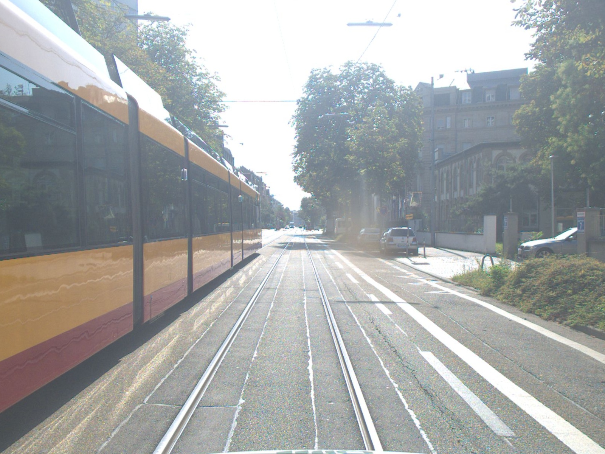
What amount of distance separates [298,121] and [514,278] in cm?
4120

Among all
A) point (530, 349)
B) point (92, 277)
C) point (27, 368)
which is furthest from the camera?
point (530, 349)

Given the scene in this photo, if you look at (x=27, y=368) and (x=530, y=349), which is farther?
(x=530, y=349)

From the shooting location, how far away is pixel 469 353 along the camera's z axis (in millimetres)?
7531

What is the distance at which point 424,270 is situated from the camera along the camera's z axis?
73.9 ft

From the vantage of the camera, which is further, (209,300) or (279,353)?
(209,300)

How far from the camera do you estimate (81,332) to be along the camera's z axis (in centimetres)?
522

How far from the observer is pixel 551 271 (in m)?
12.3

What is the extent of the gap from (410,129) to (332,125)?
23.2ft

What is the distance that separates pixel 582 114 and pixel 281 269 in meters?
18.6

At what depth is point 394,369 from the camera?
6399 mm

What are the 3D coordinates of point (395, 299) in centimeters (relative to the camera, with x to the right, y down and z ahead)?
(192, 142, 1258)

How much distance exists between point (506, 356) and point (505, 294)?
664cm

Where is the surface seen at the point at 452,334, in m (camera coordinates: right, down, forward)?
(2.18, 1.48, 8.88)

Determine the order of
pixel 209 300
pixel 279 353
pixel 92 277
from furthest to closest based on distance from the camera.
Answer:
pixel 209 300 > pixel 279 353 > pixel 92 277

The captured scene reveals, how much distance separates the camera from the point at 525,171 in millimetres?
44065

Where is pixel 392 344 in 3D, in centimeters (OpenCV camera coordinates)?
(117, 145, 791)

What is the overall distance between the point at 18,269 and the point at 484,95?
79.5 m

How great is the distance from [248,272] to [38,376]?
47.4ft

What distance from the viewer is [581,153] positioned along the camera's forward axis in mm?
30621

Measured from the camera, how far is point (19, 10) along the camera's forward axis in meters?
4.24

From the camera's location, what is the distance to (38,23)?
180 inches

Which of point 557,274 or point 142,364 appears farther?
point 557,274
